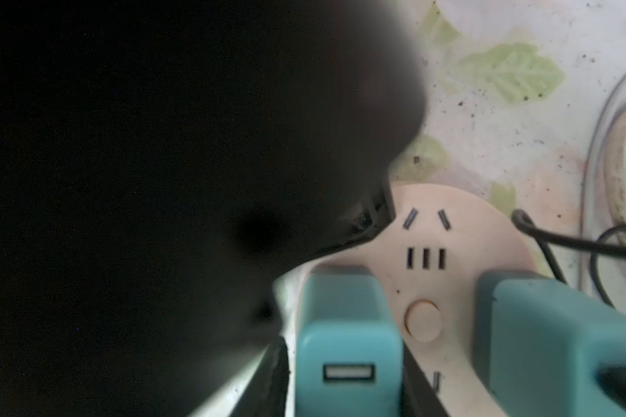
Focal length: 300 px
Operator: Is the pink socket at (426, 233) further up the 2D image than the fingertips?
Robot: yes
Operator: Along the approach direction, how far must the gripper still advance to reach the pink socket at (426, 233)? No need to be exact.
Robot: 3 cm
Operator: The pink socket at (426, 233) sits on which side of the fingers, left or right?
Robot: right
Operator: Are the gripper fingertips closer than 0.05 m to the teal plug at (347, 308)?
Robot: yes
